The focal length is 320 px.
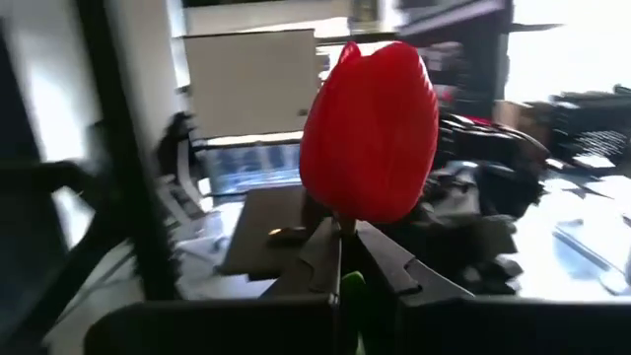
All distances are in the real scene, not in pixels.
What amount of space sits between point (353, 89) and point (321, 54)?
2.84 meters

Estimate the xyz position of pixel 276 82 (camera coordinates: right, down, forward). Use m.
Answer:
(-0.387, -0.815, 2.745)

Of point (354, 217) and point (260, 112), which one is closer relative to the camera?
point (354, 217)

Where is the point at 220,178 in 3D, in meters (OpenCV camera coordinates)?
(-0.938, 0.015, 2.960)

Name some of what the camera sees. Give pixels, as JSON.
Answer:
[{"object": "blossom", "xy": [370, 133]}]

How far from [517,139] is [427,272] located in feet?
1.42

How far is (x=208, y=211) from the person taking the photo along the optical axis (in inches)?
94.05

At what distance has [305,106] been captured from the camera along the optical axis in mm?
2826

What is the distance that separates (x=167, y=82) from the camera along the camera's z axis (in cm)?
294.7

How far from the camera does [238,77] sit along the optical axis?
2718 millimetres

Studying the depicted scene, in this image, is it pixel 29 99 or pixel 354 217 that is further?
pixel 29 99

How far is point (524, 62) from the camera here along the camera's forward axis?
2476 mm

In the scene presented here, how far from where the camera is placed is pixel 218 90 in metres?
2.74

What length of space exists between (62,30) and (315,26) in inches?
80.77

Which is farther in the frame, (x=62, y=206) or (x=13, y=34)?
(x=62, y=206)

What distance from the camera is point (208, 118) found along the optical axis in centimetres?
282.3

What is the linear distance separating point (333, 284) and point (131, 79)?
0.34 metres

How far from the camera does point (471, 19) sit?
0.77 m
